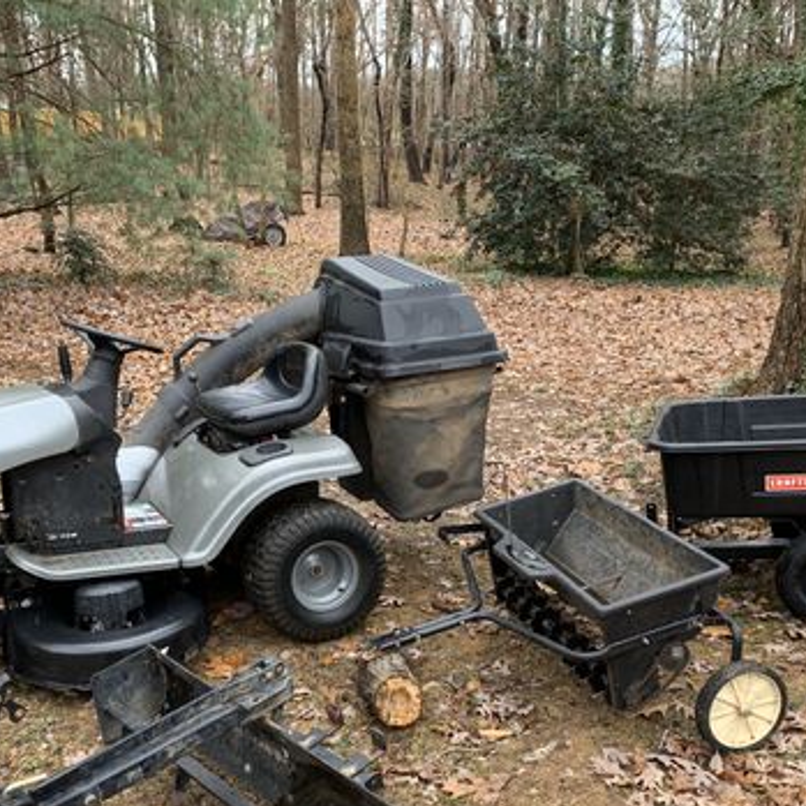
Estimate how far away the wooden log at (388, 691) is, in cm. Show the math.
Edge pixels: (388, 651), (388, 729)
True span ≈ 30.4 cm
Apparent span = 729 - 651 = 78 px
Focal length ≈ 1020 px
Distance = focal length × true span / apparent span = 1020 × 30.4 / 78 = 397.5 cm
